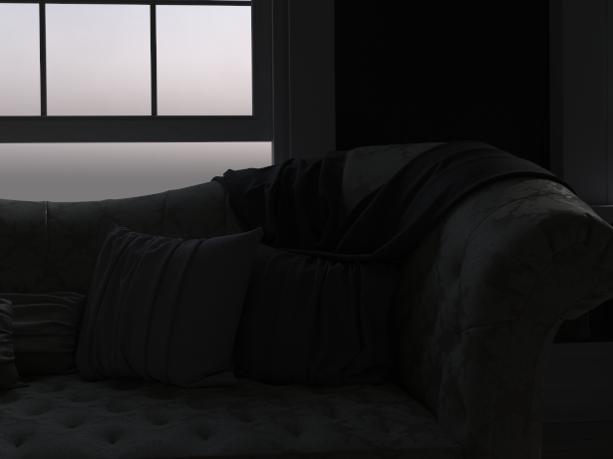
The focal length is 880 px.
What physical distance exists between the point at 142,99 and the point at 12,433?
174 centimetres

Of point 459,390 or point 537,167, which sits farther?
point 537,167

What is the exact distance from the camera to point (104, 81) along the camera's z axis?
11.3 ft

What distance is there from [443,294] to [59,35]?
1.96m

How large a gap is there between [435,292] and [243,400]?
58cm

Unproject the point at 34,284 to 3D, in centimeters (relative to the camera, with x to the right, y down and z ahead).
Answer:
(-86, 17, 276)

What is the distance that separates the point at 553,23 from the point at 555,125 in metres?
0.42

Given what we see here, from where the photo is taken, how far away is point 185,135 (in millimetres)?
3462

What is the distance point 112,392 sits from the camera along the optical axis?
7.76 ft

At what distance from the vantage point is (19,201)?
9.69ft

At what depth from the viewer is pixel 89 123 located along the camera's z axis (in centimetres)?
341

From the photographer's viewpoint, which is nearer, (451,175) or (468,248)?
(468,248)

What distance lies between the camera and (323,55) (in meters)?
3.44

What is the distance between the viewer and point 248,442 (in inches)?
78.0

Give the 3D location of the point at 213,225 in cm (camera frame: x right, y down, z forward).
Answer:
(-30, -1, 286)

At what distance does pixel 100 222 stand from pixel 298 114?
3.14ft

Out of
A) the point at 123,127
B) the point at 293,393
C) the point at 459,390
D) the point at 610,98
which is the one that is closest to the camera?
the point at 459,390

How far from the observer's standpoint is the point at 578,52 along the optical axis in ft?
11.8

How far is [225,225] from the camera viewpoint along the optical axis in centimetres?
286

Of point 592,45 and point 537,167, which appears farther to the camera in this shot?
point 592,45

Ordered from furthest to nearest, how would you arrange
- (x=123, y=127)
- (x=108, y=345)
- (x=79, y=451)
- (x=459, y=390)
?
1. (x=123, y=127)
2. (x=108, y=345)
3. (x=459, y=390)
4. (x=79, y=451)

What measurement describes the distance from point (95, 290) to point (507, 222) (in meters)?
1.25

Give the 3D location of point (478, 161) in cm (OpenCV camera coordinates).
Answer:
(48, -19, 246)
